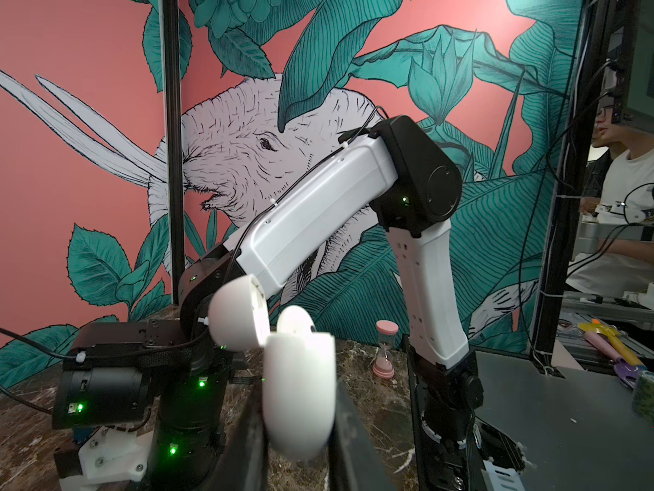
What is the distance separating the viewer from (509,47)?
63.2 centimetres

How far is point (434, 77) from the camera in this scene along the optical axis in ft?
2.177

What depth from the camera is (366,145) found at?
265 millimetres

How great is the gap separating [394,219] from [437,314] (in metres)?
0.132

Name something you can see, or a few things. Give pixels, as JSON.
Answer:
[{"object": "white earbud", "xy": [295, 319]}]

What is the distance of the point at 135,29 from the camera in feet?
2.214

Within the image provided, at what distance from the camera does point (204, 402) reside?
229 mm

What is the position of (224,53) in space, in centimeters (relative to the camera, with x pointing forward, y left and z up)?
(75.4, 30.0, 51.8)

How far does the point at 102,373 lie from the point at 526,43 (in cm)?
88.2

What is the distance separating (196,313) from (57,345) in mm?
634

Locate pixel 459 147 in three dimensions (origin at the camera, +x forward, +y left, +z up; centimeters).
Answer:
(68.0, -30.6, 21.6)

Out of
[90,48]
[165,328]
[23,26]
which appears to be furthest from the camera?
[90,48]

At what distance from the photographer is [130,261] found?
28.57 inches

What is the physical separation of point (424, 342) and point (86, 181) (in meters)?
0.778

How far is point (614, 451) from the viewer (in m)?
0.485

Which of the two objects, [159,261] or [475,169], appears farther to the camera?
[159,261]

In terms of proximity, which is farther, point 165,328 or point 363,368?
point 363,368

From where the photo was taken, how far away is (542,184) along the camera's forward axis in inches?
26.24
